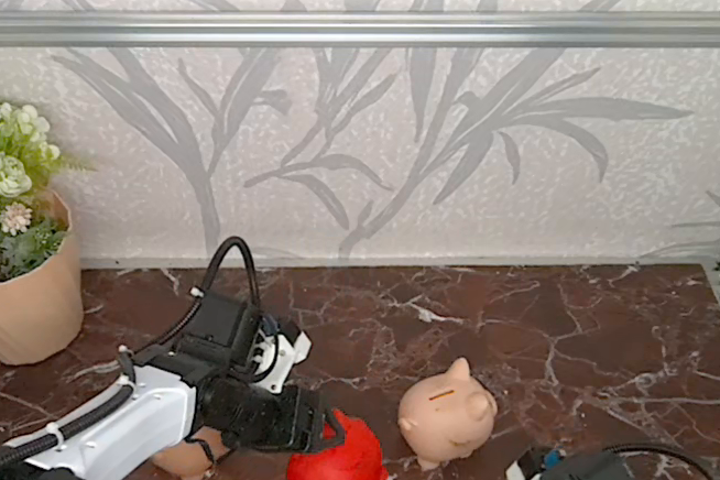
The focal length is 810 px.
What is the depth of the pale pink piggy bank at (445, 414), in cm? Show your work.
Endpoints: (404, 444), (486, 385)
Physical span ≈ 12.0 cm
Apparent span = sqrt((486 - 404)^2 + (444 - 385)^2) = 101 px
Depth = focal length * physical span / apparent span = 810 * 12.0 / 101 = 96.2 cm
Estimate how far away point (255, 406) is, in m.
0.826
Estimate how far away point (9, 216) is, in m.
1.020
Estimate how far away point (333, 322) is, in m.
1.163
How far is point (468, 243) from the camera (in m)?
1.252
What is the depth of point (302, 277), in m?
1.215
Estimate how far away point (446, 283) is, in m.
1.213
